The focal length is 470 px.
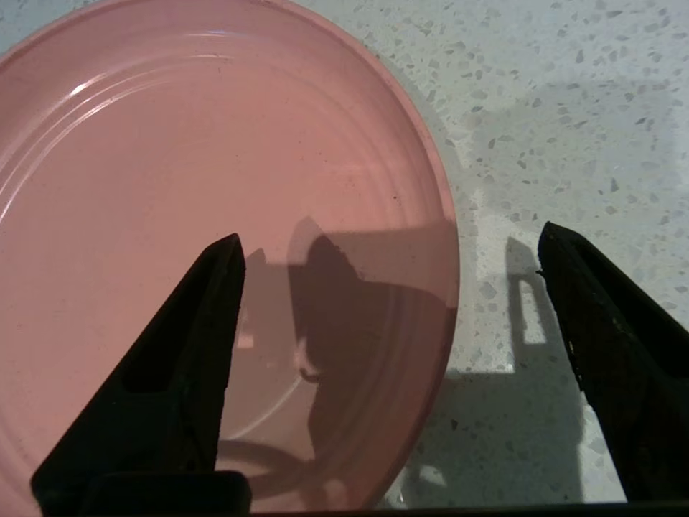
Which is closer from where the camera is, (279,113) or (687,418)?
(687,418)

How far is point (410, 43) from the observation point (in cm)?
17.3

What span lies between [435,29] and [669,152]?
91 millimetres

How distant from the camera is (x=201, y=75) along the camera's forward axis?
0.180 meters

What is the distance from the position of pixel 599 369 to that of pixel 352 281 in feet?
0.269

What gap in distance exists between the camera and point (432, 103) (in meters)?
0.166

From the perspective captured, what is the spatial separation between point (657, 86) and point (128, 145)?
0.625 feet

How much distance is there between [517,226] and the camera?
15.0 centimetres

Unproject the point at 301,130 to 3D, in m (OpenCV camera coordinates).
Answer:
(-0.015, -0.046, 0.168)

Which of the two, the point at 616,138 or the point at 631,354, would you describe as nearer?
the point at 631,354

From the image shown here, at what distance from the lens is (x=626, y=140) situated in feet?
0.487

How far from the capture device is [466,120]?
0.162 meters

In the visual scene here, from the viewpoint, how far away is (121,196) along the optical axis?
180mm

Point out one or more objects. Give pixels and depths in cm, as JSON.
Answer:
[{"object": "pink plate", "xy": [154, 215], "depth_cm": 17.6}]

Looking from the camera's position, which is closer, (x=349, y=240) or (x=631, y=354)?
(x=631, y=354)

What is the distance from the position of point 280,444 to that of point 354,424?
26mm

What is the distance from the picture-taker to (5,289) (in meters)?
0.181

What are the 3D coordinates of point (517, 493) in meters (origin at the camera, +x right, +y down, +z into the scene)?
(0.051, 0.069, 0.133)
